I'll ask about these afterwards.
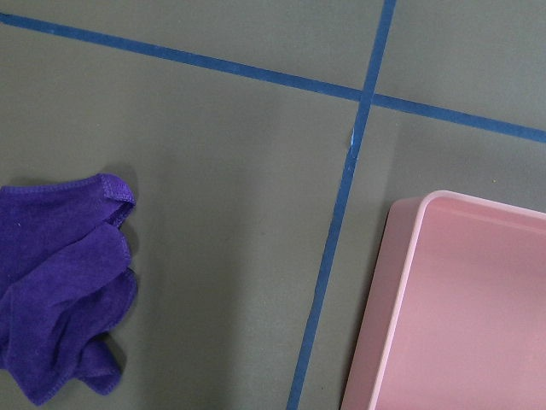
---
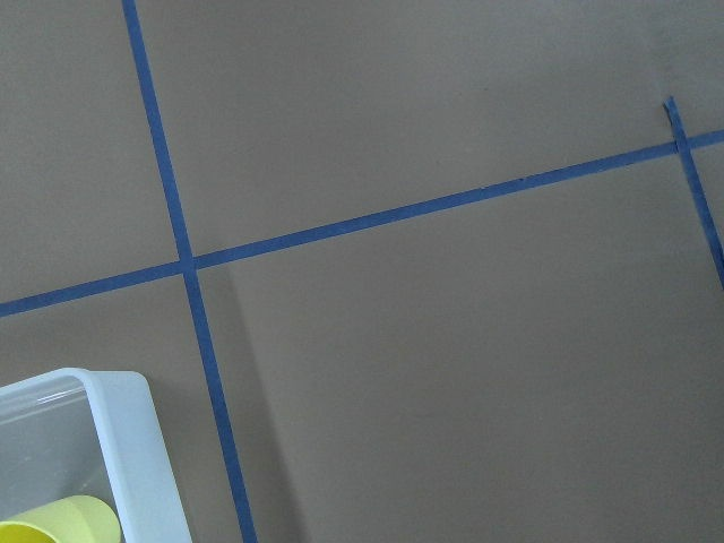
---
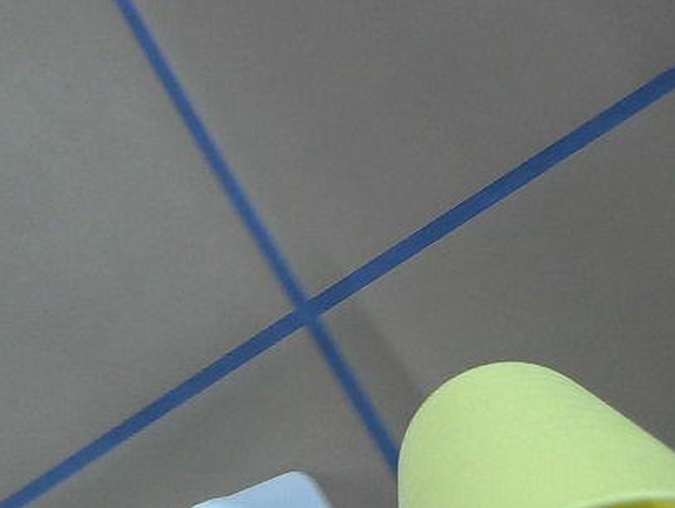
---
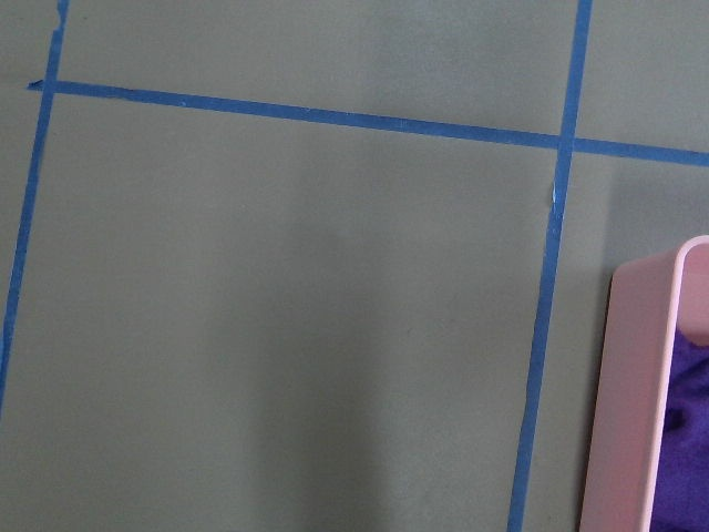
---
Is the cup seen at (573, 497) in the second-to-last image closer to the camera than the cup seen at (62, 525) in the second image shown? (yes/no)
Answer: yes
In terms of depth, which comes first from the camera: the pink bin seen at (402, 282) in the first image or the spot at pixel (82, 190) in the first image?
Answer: the pink bin seen at (402, 282) in the first image
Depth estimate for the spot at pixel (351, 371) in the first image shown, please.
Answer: about 34.8 centimetres
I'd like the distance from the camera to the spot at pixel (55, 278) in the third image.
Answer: about 46.3 centimetres
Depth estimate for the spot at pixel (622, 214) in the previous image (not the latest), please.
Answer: about 37.5 centimetres
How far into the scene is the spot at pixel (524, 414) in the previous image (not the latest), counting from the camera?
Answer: about 17.8 centimetres
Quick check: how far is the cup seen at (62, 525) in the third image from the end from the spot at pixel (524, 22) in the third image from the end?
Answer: about 48.6 centimetres
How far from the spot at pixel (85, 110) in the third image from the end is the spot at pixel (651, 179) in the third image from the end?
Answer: about 44.2 centimetres
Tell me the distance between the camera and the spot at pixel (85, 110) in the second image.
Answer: about 40.2 centimetres
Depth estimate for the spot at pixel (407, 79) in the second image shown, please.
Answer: about 41.5 centimetres
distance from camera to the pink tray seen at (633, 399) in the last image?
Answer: about 29.7 centimetres
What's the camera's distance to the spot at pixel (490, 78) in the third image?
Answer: about 39.7 centimetres
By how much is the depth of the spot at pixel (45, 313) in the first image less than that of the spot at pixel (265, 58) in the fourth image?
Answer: 7.1 centimetres
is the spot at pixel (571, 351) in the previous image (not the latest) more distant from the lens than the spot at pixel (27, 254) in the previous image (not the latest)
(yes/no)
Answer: no
